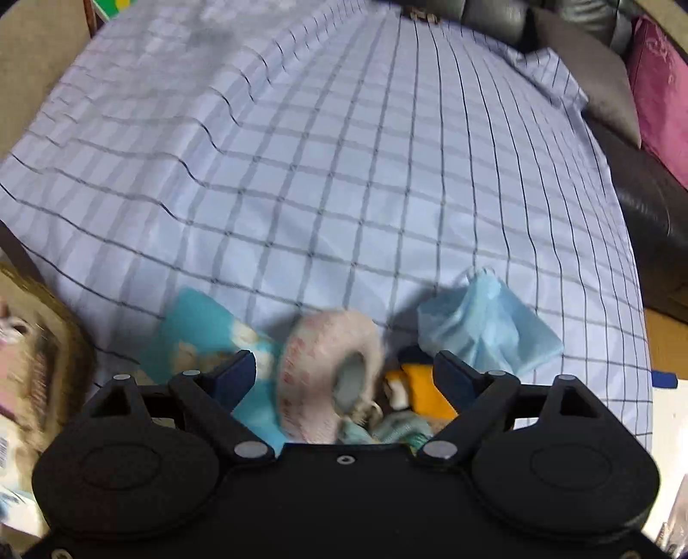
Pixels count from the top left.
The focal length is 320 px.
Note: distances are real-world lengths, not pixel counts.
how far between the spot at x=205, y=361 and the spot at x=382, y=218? 181 mm
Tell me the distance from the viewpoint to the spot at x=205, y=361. 168 mm
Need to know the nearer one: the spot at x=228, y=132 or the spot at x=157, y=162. the spot at x=157, y=162
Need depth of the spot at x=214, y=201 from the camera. 249 mm
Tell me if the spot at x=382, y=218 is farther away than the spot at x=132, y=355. yes
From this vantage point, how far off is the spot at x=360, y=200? 273 mm
